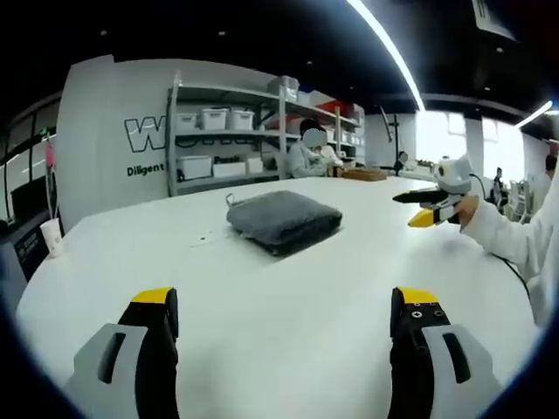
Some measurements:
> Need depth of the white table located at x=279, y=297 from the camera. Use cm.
18.8
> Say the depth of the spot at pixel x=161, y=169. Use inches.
80.0
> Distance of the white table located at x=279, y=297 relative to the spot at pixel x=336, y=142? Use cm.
380.4
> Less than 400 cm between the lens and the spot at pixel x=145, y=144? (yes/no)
yes
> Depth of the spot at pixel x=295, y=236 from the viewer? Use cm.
29.4
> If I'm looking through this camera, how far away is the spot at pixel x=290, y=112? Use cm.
311.8
